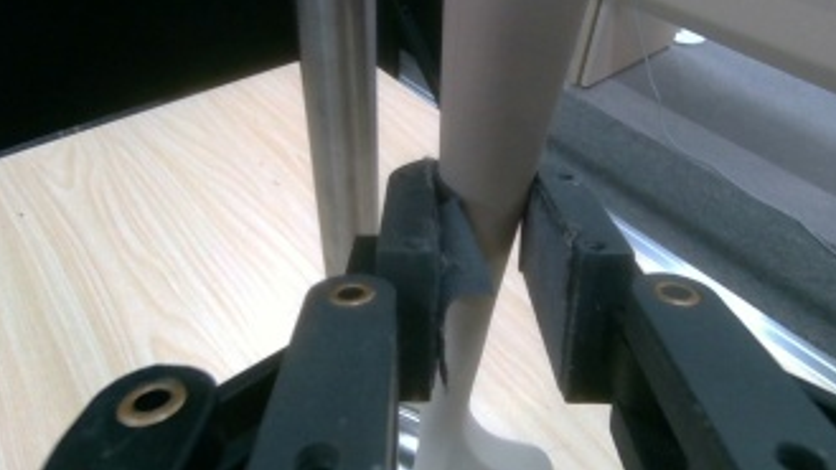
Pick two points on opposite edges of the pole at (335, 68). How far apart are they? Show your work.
Physical span ~ 1.8 cm
Endpoints: (300, 70), (374, 67)
Span in pixels = sqrt((374 - 300)**2 + (70 - 67)**2) = 74 px
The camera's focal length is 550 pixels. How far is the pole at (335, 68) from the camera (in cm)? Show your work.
Distance from the camera = focal length * physical span / span in pixels = 550 * 1.8 / 74 = 13.4 cm
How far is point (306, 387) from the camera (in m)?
0.06
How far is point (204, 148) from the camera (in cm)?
55.8
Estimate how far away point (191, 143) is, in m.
0.56
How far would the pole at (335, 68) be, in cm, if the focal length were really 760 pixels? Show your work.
Distance from the camera = focal length * physical span / span in pixels = 760 * 1.8 / 74 = 18.5 cm
